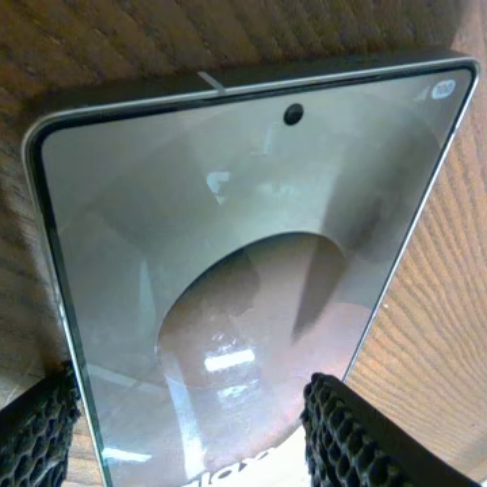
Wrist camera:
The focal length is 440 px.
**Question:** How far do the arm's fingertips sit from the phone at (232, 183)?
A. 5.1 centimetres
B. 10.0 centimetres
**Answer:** A

